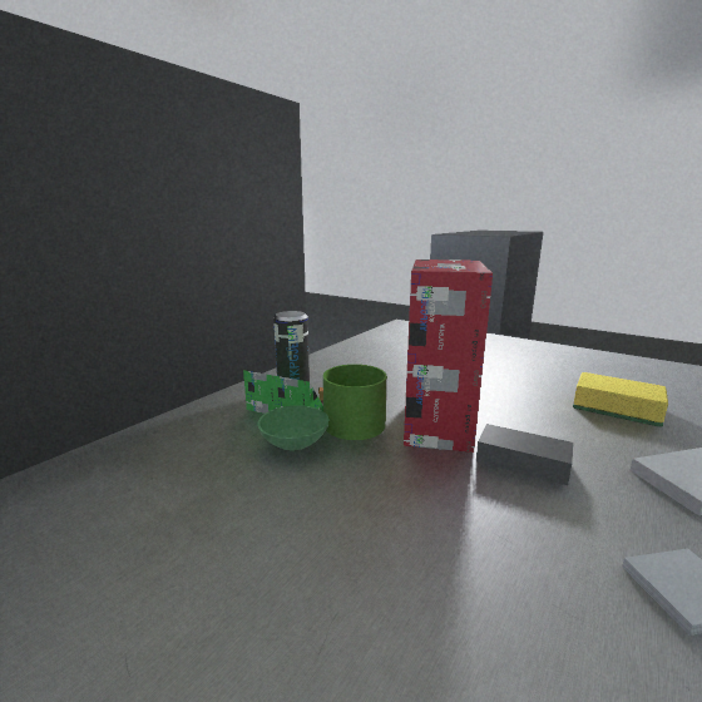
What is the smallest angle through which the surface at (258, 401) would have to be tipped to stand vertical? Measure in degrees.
0°
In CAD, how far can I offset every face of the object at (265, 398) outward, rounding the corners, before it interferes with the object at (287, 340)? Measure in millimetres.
11 mm
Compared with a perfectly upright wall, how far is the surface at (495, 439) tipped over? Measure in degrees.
88°
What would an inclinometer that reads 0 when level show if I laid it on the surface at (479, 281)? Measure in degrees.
90°
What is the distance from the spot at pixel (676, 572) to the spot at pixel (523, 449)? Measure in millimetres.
170 mm
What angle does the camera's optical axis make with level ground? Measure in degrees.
18°
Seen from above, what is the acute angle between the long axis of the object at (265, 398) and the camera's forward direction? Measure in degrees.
66°
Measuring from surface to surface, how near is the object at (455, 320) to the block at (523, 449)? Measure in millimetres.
6 mm
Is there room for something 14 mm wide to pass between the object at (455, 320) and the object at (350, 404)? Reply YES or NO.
YES
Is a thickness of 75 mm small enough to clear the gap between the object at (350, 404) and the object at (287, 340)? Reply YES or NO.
NO
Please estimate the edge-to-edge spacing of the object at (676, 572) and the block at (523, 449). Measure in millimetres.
109 mm
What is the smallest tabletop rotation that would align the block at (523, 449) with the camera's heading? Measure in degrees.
62°
